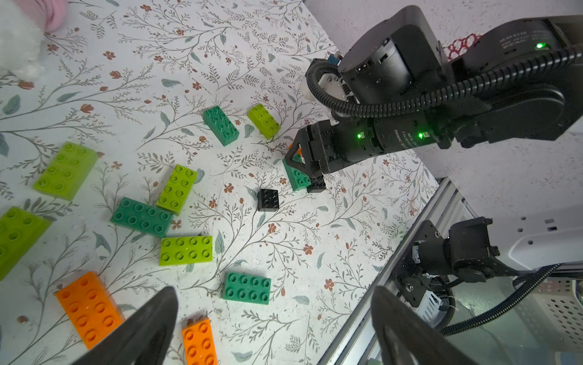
Input: To pan the camera from the lime green brick at pixel (61,179) toward the base green brick at pixel (215,118), which way should it turn, left or right?
Output: Right.
Input: Which side of the base green brick at pixel (215,118), left or right from the camera's view, is farther from the lime green brick at pixel (61,179) for a hand to reach in?
Output: Right.
Input: Reading the picture downward from its upper edge, which comes last, the base green brick at pixel (215,118) or the lime green brick at pixel (61,179)?
Output: The lime green brick.
